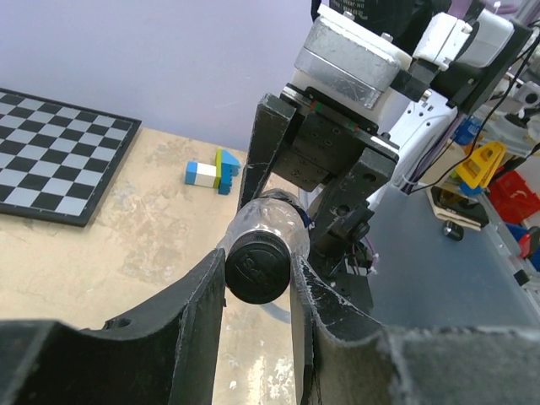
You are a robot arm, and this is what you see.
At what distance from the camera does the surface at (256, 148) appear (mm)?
210 mm
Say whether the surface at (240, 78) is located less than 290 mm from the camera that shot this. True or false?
False
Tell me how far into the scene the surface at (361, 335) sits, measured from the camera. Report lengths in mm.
65 mm
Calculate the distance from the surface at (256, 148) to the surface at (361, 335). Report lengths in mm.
161 mm
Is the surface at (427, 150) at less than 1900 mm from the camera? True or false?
True
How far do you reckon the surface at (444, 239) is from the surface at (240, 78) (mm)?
587 mm
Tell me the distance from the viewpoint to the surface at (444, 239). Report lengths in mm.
763 mm
